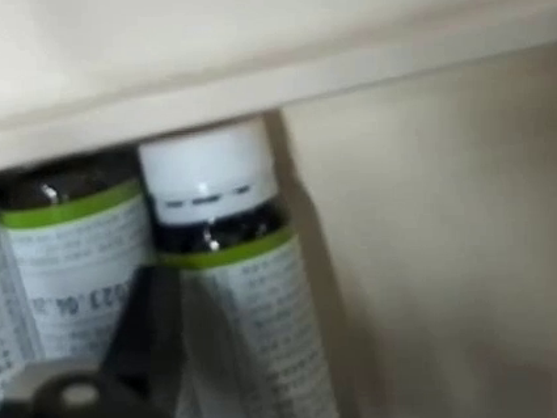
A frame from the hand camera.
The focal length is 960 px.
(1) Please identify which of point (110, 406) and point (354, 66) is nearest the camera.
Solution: Point (110, 406)
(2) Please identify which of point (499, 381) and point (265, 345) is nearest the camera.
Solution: Point (265, 345)
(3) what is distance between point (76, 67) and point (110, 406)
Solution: 7.8 cm
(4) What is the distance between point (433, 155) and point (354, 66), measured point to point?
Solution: 3.5 cm
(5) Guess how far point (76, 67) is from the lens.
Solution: 17.2 cm
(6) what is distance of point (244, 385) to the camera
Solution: 16.3 cm
